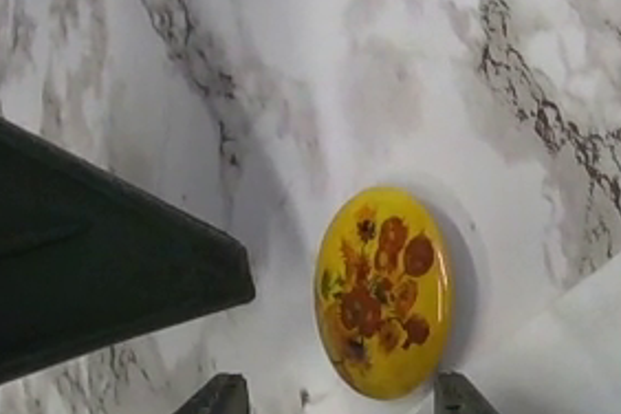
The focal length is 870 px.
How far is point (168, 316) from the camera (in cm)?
17.3
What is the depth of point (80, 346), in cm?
16.7
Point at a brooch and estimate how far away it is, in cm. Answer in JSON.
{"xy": [379, 291], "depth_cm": 17.6}
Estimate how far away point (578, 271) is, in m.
0.15
